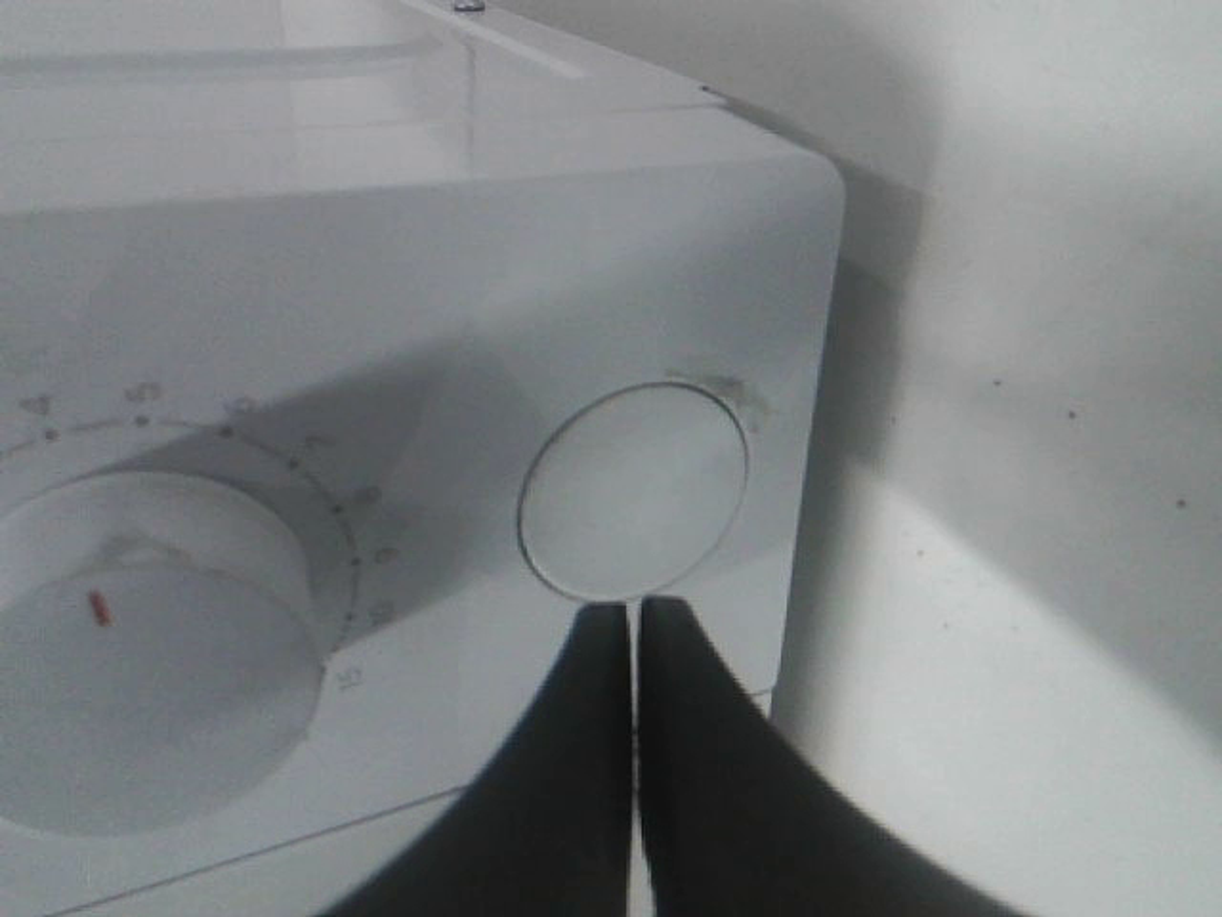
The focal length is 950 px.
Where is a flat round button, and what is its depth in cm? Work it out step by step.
Pixel: (632, 476)
Opposite edges: (537, 578), (728, 408)
Span in pixels = sqrt((728 - 537)^2 + (578 - 408)^2) = 256 px
Actual span ≈ 3.5 cm
Depth = focal length * actual span / span in pixels = 950 * 3.5 / 256 = 13.0 cm
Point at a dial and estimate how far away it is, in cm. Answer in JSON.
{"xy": [134, 648], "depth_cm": 9.6}
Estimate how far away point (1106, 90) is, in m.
0.11
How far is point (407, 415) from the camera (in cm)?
11.3
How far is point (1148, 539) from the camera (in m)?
0.11
